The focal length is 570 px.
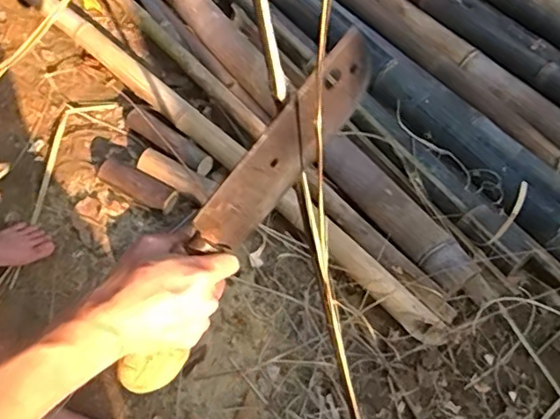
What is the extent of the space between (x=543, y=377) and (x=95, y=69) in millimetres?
1338

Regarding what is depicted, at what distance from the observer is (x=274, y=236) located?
132.5cm

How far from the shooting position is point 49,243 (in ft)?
4.313

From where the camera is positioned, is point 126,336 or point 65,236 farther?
point 65,236

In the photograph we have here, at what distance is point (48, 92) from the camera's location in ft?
4.990

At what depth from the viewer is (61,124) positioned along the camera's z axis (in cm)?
148.0

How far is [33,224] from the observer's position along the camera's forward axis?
1.328 m

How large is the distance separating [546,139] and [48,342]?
4.486ft

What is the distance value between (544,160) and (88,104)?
1.170 m

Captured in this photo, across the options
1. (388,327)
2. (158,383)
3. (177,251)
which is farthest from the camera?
(388,327)

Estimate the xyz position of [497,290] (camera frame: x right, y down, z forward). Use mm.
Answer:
(478, 179, 1255)

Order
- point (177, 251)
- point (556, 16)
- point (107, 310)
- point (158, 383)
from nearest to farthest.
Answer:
point (107, 310) < point (177, 251) < point (158, 383) < point (556, 16)

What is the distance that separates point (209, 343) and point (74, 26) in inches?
38.26

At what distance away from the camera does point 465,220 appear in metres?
1.290

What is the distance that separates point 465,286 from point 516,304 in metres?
0.117

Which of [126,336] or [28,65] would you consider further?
[28,65]

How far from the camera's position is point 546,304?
1.275 meters

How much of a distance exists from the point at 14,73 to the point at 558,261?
1.434 m

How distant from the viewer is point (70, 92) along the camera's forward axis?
1.531 metres

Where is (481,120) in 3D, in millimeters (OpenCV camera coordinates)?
(512, -228, 1457)

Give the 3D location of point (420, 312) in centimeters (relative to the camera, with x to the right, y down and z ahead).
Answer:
(29.2, 21.5, 119.1)

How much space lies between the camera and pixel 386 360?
118.1 cm

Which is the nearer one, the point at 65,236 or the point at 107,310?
the point at 107,310
